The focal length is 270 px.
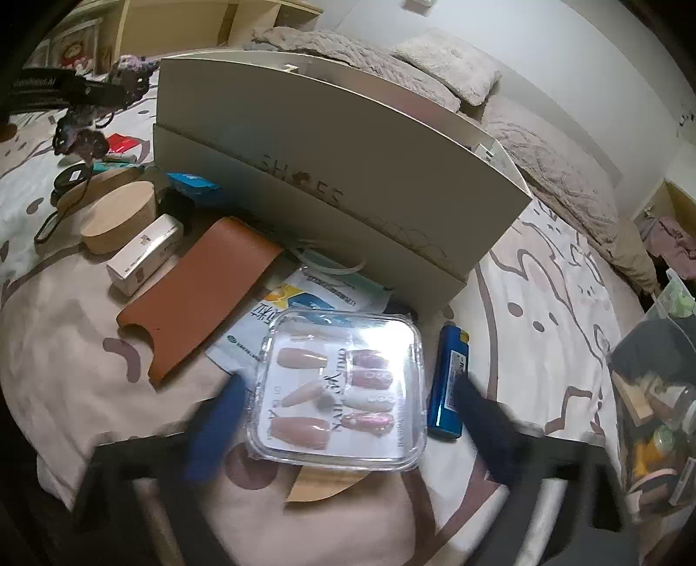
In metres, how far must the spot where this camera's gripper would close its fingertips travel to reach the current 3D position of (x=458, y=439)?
0.081

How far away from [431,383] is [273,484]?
0.112 meters

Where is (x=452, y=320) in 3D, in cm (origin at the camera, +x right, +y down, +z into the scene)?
(8.1, 1.7, 20.1)

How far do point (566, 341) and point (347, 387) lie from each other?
0.298 meters

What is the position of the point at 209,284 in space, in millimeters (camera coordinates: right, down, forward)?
(-74, -8, 127)

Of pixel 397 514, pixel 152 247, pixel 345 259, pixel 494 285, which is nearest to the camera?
pixel 397 514

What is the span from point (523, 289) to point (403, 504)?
27.3 cm

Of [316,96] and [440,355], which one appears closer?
[316,96]

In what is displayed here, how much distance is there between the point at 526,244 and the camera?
373mm

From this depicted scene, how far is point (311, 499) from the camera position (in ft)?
0.304

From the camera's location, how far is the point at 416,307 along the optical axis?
18.1 cm

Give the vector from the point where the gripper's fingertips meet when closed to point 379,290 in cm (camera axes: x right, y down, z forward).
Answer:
(1.6, -4.2, 3.5)

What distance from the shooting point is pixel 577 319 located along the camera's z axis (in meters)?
0.297

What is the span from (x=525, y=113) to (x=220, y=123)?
3.638 ft

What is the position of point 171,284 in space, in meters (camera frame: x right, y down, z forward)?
(-0.095, -0.008, 0.119)

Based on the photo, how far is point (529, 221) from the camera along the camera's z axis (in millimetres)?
461

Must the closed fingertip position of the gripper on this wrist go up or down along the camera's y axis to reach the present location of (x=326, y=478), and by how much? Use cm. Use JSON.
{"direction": "down", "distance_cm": 4.2}

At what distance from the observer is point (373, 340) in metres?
0.119

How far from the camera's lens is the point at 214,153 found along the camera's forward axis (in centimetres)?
16.0

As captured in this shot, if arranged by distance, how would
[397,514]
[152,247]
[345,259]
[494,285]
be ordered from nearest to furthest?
[397,514]
[152,247]
[345,259]
[494,285]

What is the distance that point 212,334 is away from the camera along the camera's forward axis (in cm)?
12.4

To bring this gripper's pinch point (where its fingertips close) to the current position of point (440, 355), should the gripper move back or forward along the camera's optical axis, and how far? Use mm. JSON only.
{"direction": "forward", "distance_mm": 44}

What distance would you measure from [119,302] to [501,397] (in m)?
0.260

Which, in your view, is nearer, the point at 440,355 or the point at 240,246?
the point at 240,246

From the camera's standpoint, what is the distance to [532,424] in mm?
158

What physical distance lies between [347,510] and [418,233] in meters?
0.150
